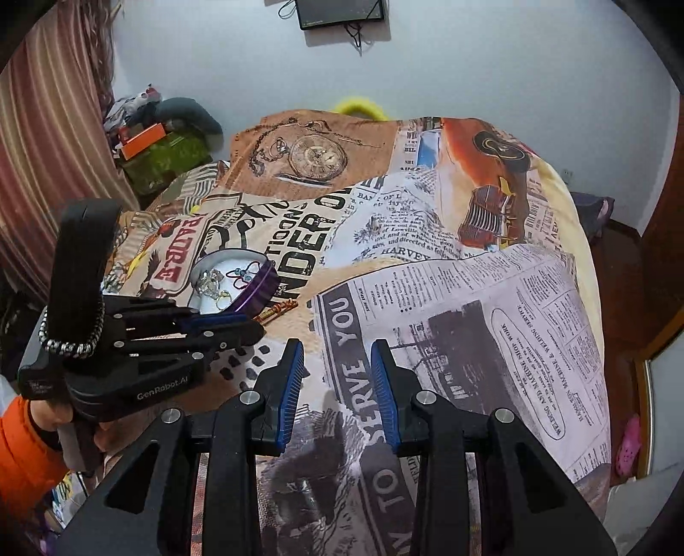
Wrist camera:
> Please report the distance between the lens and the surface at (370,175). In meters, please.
About 0.53 m
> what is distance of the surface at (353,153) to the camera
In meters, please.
About 0.56 m
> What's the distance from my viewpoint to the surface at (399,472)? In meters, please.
About 0.12 m
